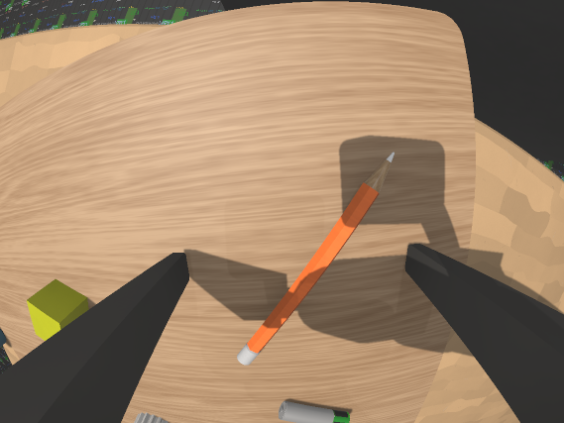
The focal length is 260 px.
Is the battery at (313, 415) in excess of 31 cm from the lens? no
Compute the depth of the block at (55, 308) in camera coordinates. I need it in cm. 10.8
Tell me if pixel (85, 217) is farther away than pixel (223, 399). no
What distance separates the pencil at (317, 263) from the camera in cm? 11.2
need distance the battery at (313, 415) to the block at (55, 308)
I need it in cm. 17.7
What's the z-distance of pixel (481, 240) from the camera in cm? 11.8
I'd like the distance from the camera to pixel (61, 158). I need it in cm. 10.8
